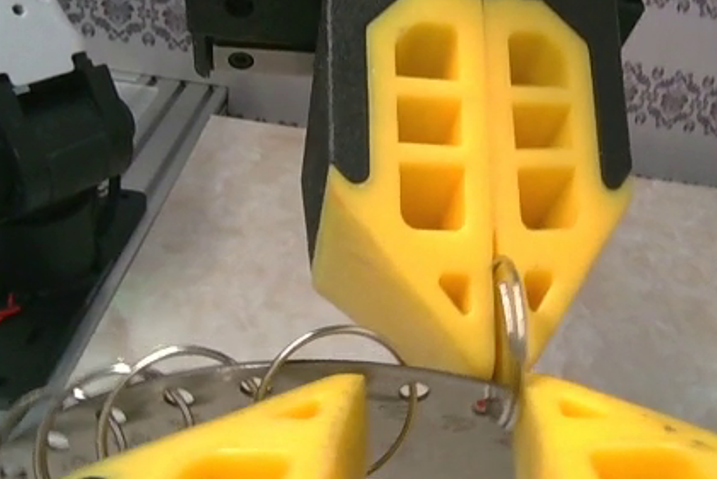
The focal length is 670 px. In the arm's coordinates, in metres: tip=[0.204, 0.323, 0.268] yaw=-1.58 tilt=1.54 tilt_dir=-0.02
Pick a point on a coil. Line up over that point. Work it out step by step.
Coil: at (510, 311)
Where the gripper would land: (426, 462)
Error right in the picture ≈ 0.008 m
Error up in the picture ≈ 0.010 m
Picture right, in the arm's axes = (cos(yaw), sin(yaw)) = (cos(-1.58), sin(-1.58)) = (-0.009, -1.000)
Picture up, in the arm's axes = (-sin(yaw), cos(yaw)) = (1.000, -0.009)
Move = error right · picture right + error up · picture up = 0.008 · (-0.009, -1.000) + 0.010 · (1.000, -0.009) = (0.010, -0.008) m
New position = tip + move = (0.204, 0.323) + (0.010, -0.008) = (0.214, 0.315) m
Length of the move = √(0.010² + (-0.008)²) = 0.013 m
Already lined up (within 0.02 m)? 0.013 < 0.02, so yes
